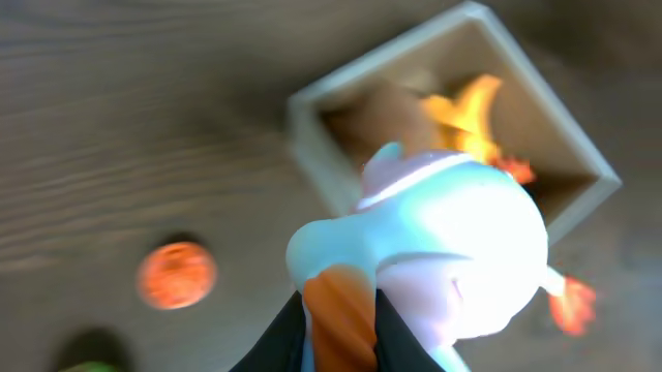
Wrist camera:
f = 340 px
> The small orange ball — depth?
Approximately 0.269 metres
